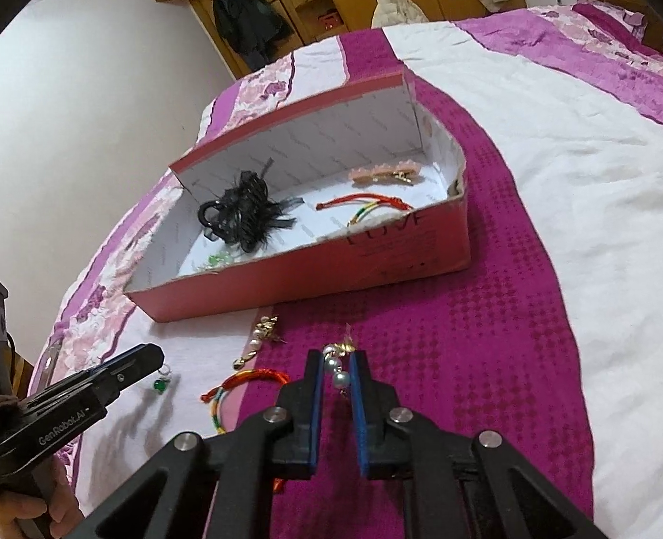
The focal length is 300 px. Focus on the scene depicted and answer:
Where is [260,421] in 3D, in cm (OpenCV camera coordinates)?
(-2.0, 4.1, 7.1)

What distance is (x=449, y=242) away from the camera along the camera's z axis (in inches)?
5.69

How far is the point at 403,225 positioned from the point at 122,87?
7.668 feet

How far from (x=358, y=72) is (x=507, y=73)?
543mm

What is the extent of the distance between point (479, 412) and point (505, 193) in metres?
0.151

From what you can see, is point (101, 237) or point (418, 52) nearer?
point (418, 52)

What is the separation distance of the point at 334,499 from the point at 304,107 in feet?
0.938

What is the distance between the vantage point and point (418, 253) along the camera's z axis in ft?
0.492

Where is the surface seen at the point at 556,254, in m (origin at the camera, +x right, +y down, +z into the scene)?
(0.126, -0.010, 0.129)

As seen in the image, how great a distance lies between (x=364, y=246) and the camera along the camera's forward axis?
0.485ft

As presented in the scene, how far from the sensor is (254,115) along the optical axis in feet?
2.642

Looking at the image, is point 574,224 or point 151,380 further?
point 151,380

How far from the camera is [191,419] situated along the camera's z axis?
15.3 cm

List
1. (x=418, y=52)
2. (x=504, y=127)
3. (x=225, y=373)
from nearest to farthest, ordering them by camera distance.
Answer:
1. (x=225, y=373)
2. (x=504, y=127)
3. (x=418, y=52)

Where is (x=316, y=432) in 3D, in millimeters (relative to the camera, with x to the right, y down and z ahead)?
(-4, 44, 71)

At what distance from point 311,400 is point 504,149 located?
9.70 inches

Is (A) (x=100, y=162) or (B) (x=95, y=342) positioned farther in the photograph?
(A) (x=100, y=162)

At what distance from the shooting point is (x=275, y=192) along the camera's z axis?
0.316 metres

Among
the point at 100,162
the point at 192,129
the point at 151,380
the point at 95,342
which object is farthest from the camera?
the point at 192,129

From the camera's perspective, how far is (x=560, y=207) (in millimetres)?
146

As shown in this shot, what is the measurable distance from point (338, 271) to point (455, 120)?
244 millimetres

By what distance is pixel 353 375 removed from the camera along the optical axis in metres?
0.102

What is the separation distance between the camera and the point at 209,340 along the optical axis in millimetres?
196
